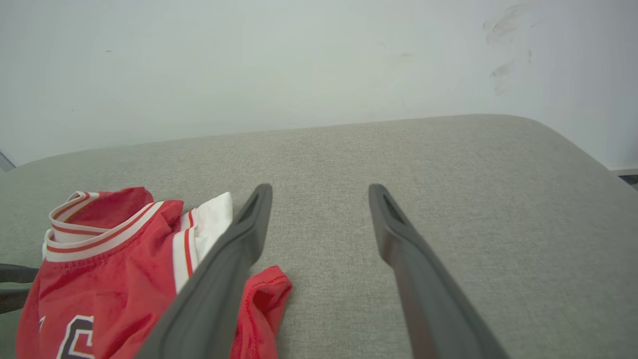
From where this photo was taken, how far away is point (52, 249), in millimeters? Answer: Depth: 190 millimeters.
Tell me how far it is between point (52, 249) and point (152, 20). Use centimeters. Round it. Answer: Around 50 centimeters, point to point.
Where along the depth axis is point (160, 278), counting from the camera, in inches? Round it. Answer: That's 7 inches.
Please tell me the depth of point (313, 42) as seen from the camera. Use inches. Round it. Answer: 20 inches.
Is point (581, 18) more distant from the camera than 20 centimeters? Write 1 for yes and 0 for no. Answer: 1
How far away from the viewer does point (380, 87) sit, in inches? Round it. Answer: 22 inches from the camera.
